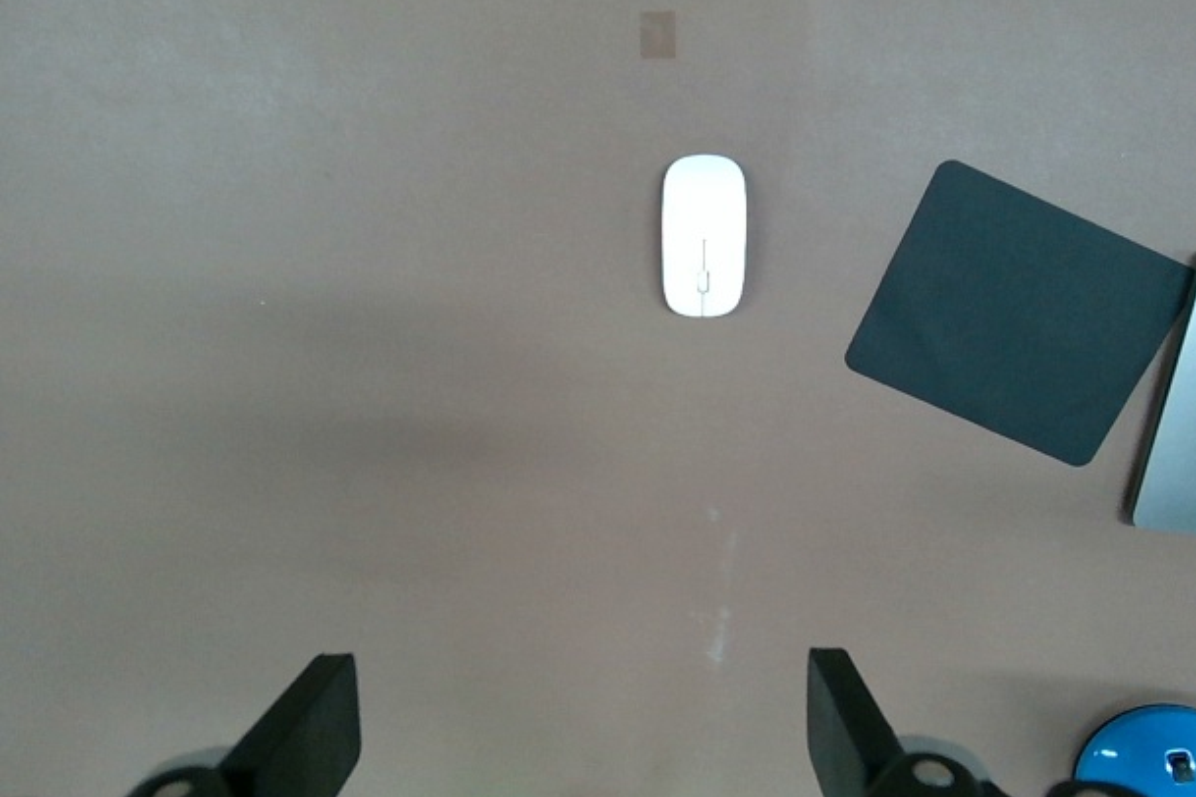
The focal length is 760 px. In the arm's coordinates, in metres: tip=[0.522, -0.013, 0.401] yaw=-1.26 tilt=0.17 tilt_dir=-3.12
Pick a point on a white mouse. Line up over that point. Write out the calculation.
White mouse: pixel (704, 187)
Spot straight below the gripper: (646, 325)
Error right in the picture ≈ 0.041 m
Error up in the picture ≈ 0.099 m
Picture right, in the arm's axes = (cos(yaw), sin(yaw)) = (cos(-1.26), sin(-1.26)) = (0.306, -0.952)
Picture up, in the arm's axes = (-sin(yaw), cos(yaw)) = (0.952, 0.306)
Move = error right × picture right + error up × picture up = 0.041 × (0.306, -0.952) + 0.099 × (0.952, 0.306) = (0.107, -0.009) m
Target = tip + move = (0.522, -0.013) + (0.107, -0.009) = (0.629, -0.022) m
Length of the move = √(0.107² + (-0.009)²) = 0.107 m
Lined up already (within 0.02 m)? 0.107 ≥ 0.02, so no
